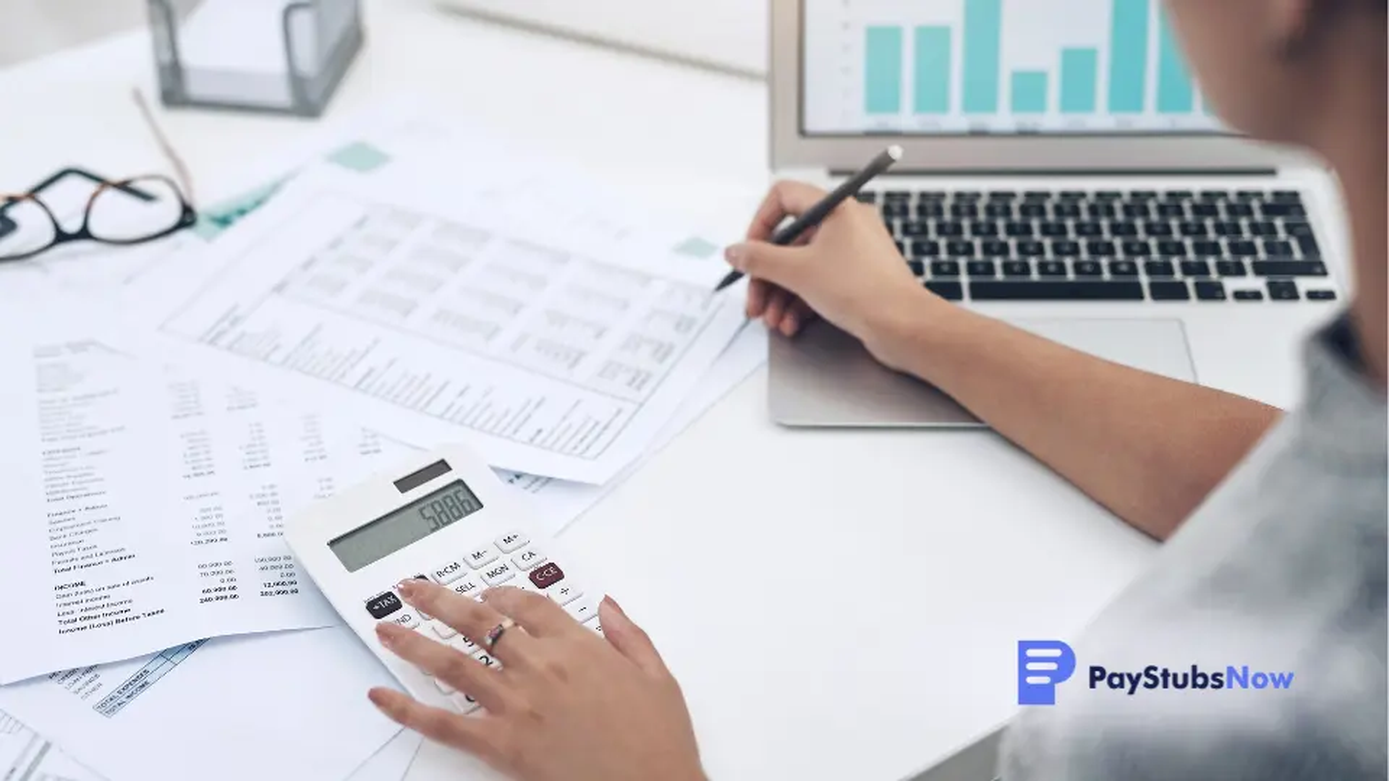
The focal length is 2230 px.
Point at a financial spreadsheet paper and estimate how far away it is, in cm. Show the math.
Location: (455, 318)
Edge pixels: (142, 284), (719, 353)
Apparent size = √((719 − 142)² + (353 − 284)²) = 581 px
True size ≈ 30.0 cm
Distance from the camera = focal length × true size / apparent size = 2230 × 30.0 / 581 = 115.1 cm
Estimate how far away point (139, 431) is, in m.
1.07
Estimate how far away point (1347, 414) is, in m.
0.79
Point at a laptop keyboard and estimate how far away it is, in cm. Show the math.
Location: (1110, 246)
Edge pixels: (858, 198), (1318, 255)
Apparent size = √((1318 − 858)² + (255 − 198)²) = 464 px
True size ≈ 24.6 cm
Distance from the camera = focal length × true size / apparent size = 2230 × 24.6 / 464 = 118.2 cm
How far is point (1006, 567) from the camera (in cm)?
100.8
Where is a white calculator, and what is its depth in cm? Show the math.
Location: (436, 548)
Edge pixels: (285, 537), (586, 583)
Apparent size = √((586 − 285)² + (583 − 537)²) = 304 px
True size ≈ 13.6 cm
Distance from the camera = focal length × true size / apparent size = 2230 × 13.6 / 304 = 99.8 cm
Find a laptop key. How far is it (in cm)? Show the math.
Location: (1056, 291)
Edge pixels: (970, 291), (1142, 291)
Apparent size = 1142 − 970 = 172 px
True size ≈ 8.9 cm
Distance from the camera = focal length × true size / apparent size = 2230 × 8.9 / 172 = 115.4 cm
